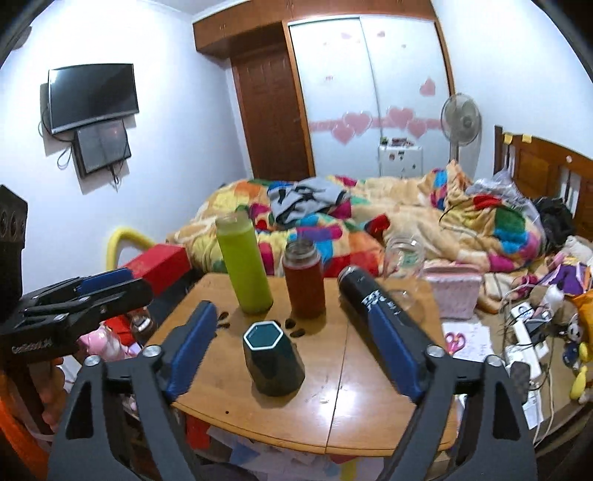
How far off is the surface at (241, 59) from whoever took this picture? approx. 7.2 feet
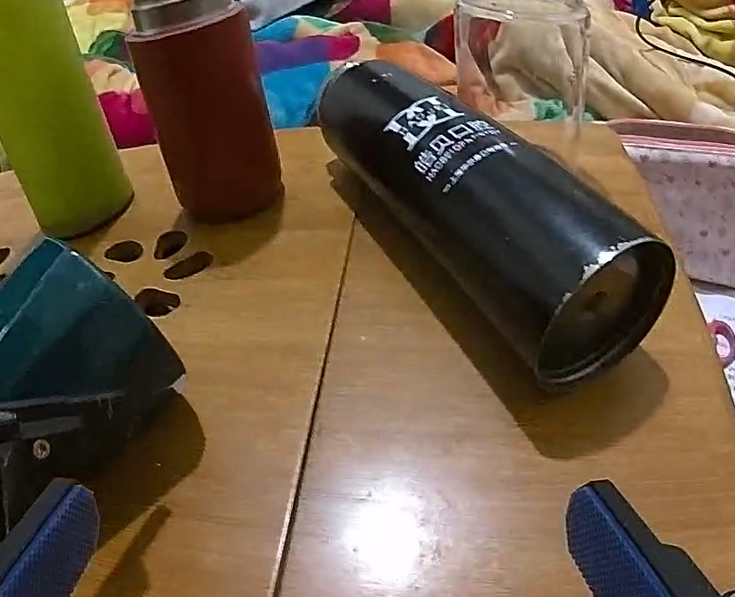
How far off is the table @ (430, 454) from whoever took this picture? approx. 0.6 feet
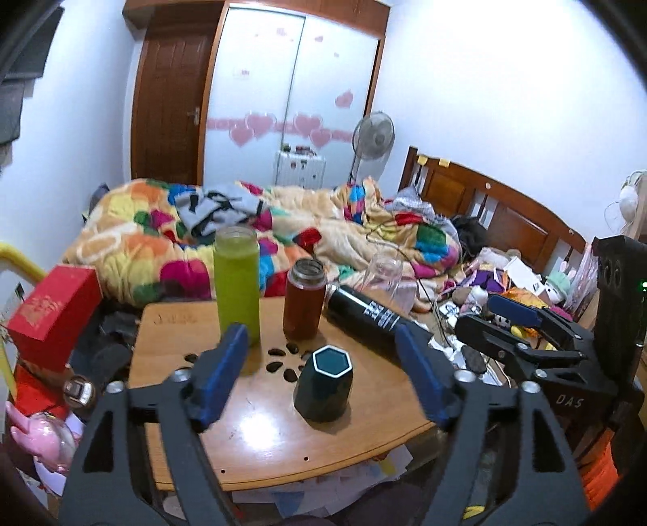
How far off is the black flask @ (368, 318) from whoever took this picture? approx. 1.3 feet
